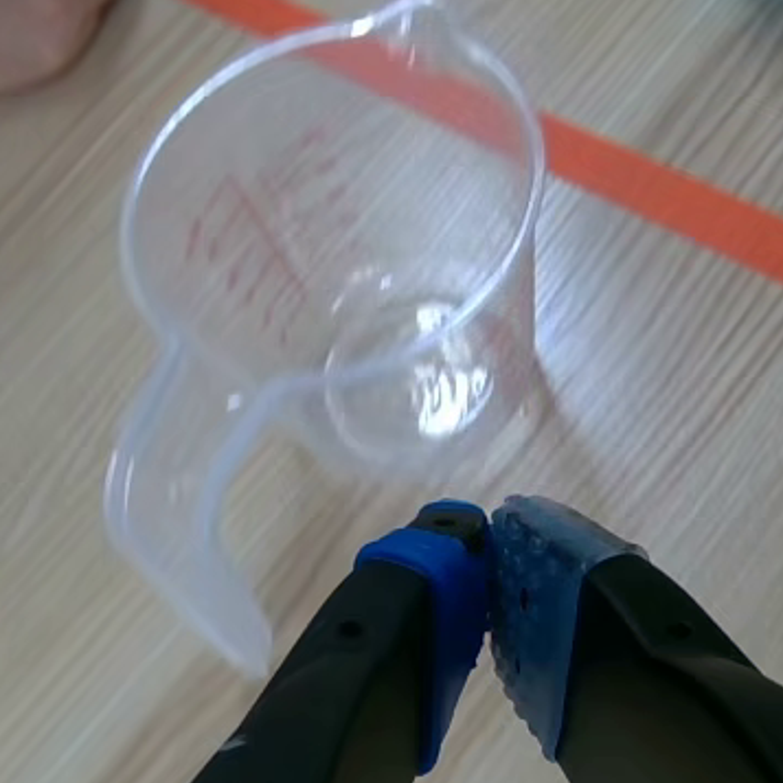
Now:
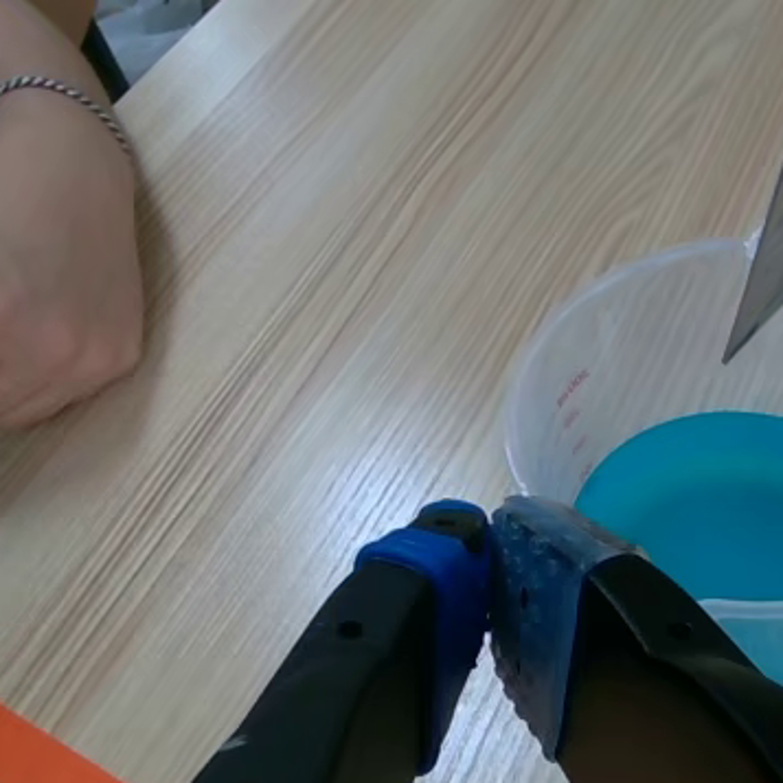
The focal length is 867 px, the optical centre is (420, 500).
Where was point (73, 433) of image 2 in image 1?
out of view
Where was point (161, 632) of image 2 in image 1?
out of view
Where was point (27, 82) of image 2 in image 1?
out of view
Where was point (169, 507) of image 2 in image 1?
out of view
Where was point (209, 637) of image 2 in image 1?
out of view
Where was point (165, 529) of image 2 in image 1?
out of view
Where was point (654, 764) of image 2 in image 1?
on the gripper
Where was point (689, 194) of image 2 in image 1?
out of view
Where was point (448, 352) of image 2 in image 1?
out of view
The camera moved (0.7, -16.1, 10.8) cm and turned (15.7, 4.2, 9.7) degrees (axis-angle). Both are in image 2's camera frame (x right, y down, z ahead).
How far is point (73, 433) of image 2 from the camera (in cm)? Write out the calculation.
Same point in image 1: out of view, so can't triangulate
Depth by eye ~ 33.8 cm
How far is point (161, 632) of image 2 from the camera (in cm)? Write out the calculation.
Same point in image 1: out of view, so can't triangulate
Depth by eye ~ 27.5 cm
